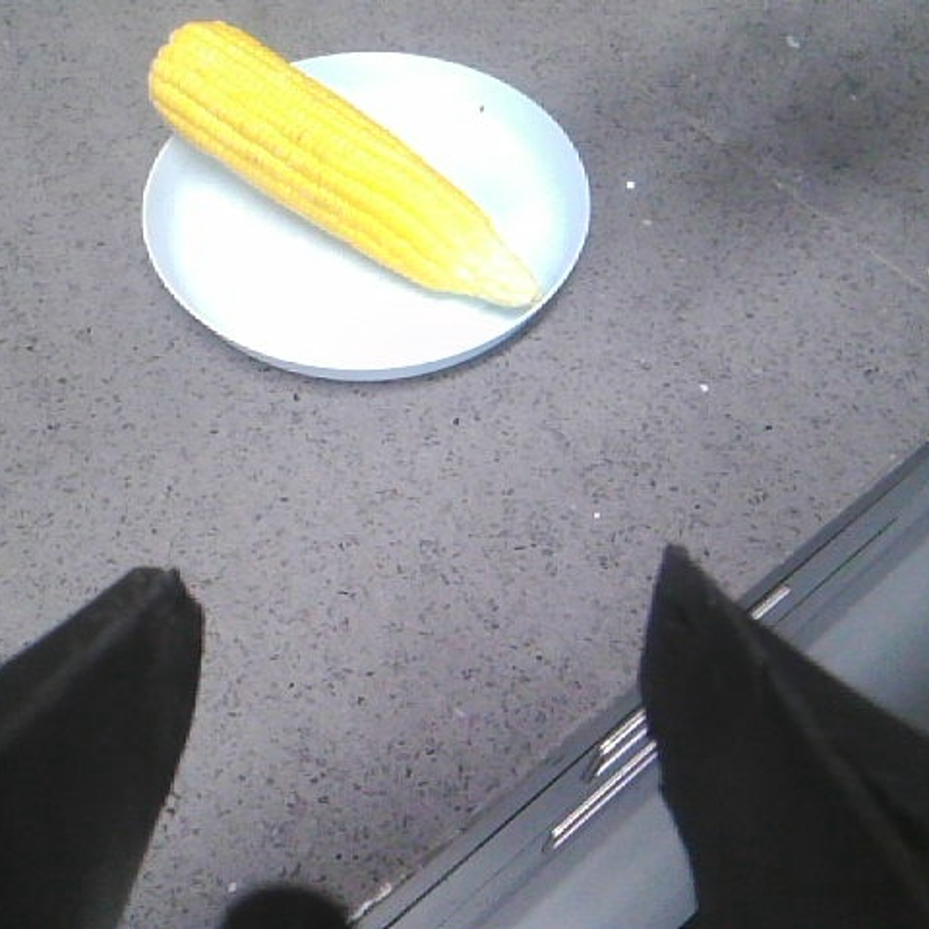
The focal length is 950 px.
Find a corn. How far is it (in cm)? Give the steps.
Pixel: (287, 134)
Opposite edges: (160, 49), (534, 301)
Apparent size = √((534 − 160)² + (301 − 49)²) = 451 px
Real size ≈ 17.8 cm
Distance = focal length × real size / apparent size = 950 × 17.8 / 451 = 37.5 cm
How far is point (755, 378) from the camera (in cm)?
36.5
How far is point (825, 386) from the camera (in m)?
0.363
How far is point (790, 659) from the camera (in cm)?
9.1
